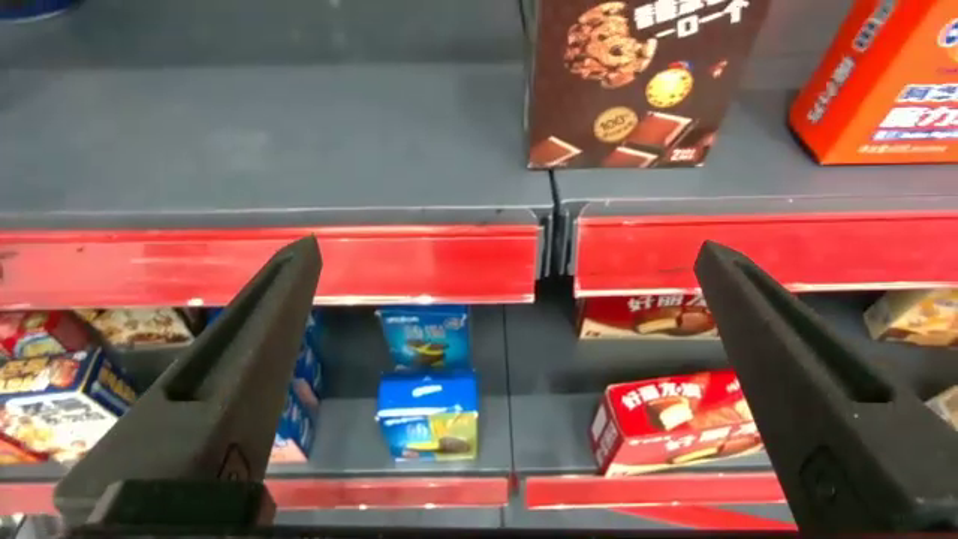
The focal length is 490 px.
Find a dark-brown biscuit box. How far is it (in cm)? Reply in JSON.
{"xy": [639, 60], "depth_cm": 19.5}
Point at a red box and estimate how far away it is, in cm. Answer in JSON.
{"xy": [674, 419], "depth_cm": 46.0}
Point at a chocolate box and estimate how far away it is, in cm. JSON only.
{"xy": [653, 315], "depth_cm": 59.1}
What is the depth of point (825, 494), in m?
0.079
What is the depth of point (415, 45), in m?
0.319
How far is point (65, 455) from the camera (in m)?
0.500
